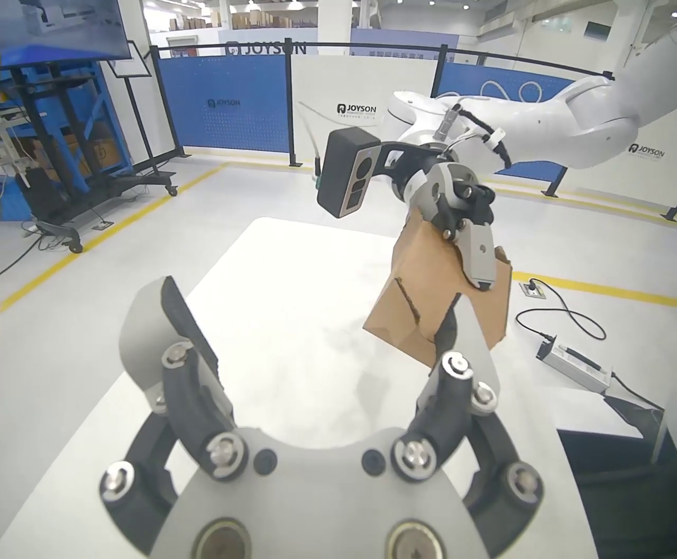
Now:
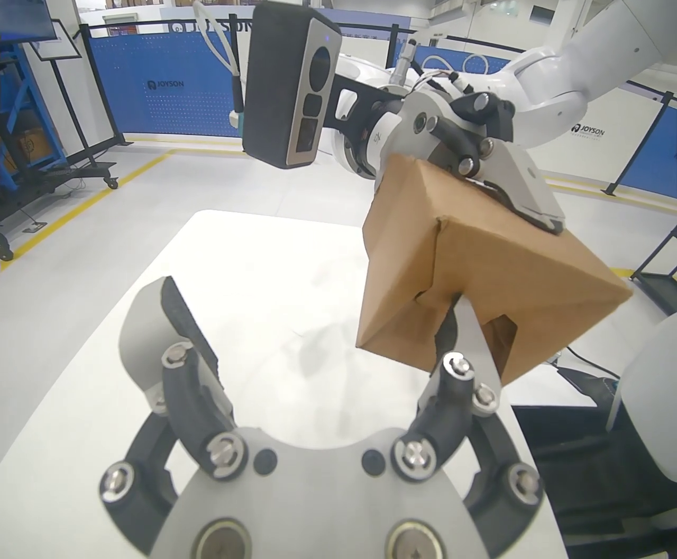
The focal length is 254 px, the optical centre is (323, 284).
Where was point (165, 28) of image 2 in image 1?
[222, 51]
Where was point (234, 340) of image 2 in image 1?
[290, 331]
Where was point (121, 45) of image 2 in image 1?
[185, 66]
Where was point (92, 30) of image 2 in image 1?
[160, 52]
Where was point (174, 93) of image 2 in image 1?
[231, 111]
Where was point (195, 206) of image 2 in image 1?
[244, 214]
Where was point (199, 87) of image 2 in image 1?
[254, 106]
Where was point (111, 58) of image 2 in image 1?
[176, 78]
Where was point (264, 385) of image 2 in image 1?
[315, 373]
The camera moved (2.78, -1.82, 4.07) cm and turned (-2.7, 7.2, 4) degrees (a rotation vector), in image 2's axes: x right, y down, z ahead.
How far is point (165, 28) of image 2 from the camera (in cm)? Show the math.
Same point in image 1: (222, 51)
Lens distortion: too large to triangulate
Depth ~ 216.2 cm
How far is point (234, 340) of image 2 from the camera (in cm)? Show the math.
Same point in image 1: (290, 331)
Lens distortion: small
Without the rotation = (290, 331) rotated by (2.7, -7.2, -4) degrees = (260, 323)
Parallax in x = 260 - 234 = 26 px
Pixels from centre = 260 - 323 = -63 px
Depth = (focal length * move right - pixels from centre * move ahead) / parallax = (254 * 2.78 - (-63) * 4.07) / 26 = (706.12 - (-256.41)) / 26 = 962.53 / 26 = 37.0 cm
